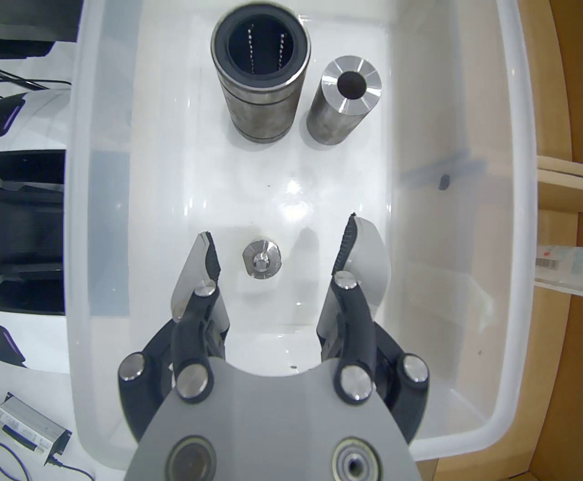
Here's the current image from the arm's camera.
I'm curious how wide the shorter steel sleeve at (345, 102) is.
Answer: 1.4 inches.
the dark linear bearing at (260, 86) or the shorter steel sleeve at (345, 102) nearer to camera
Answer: The dark linear bearing.
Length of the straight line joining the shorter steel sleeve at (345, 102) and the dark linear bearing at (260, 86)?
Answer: 2.1 inches.
